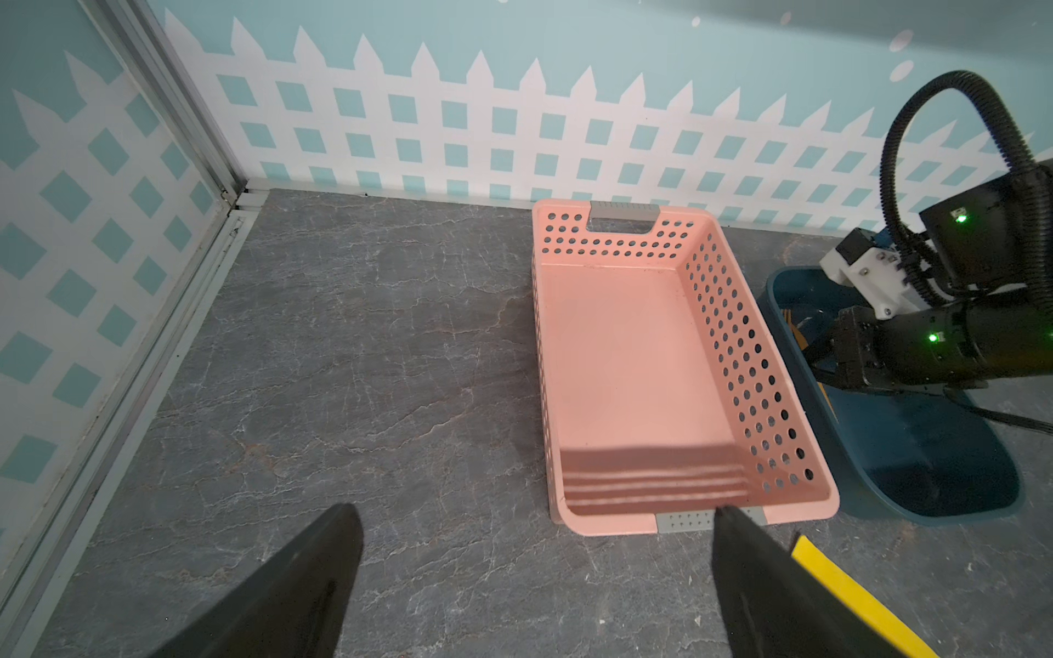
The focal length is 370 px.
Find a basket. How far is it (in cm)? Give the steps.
Position in the image: (678, 432)
Endpoints: (672, 208), (696, 529)
Apparent size = sqrt((696 - 672)**2 + (529 - 208)**2) = 322 px
Physical size ~ 30.2 cm
Distance = focal length * physical size / apparent size = 370 * 30.2 / 322 = 34.7 cm
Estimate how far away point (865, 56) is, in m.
0.410
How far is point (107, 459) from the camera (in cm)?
29.5
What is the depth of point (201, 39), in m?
0.376
